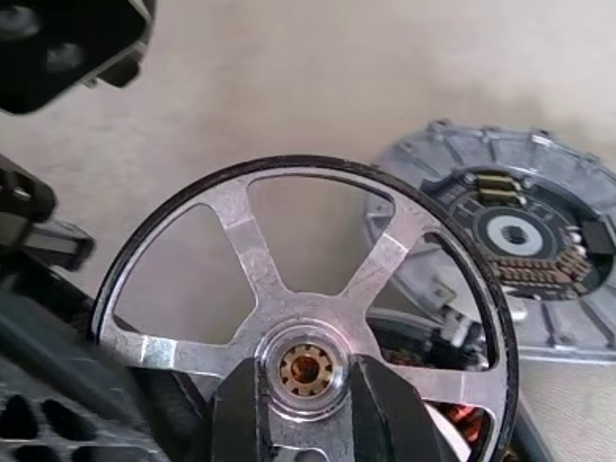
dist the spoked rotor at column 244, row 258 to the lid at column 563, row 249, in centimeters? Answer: 11.2 cm
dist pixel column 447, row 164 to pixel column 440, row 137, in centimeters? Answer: 1.1 cm
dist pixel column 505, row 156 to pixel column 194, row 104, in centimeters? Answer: 11.3 cm
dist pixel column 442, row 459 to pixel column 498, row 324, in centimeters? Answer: 4.5 cm
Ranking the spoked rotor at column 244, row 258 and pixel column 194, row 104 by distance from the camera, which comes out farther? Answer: Pixel column 194, row 104
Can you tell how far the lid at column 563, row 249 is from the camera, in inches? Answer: 7.3 in
